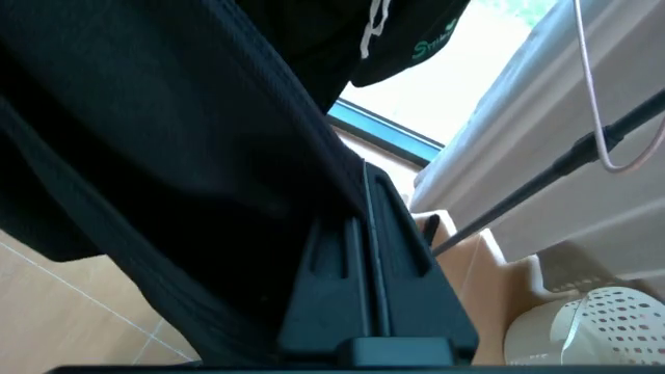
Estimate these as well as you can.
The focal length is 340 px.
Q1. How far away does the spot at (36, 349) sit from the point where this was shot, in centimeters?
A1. 99.3cm

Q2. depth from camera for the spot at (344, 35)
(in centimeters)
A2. 47.5cm

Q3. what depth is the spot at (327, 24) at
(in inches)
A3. 17.3in

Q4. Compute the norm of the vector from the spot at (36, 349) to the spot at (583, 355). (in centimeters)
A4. 169.9cm

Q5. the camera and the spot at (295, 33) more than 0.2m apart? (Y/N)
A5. Y

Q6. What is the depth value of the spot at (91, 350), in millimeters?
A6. 1004mm

